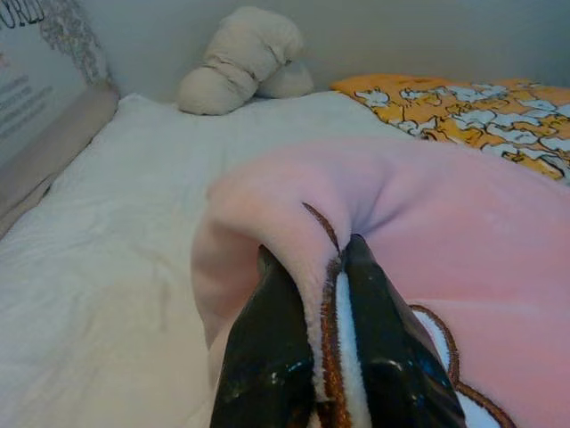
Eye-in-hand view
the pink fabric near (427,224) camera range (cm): 12.2
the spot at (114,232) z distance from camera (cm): 55.8
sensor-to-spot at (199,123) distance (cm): 96.1
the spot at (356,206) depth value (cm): 10.5
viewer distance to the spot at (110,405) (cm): 32.7
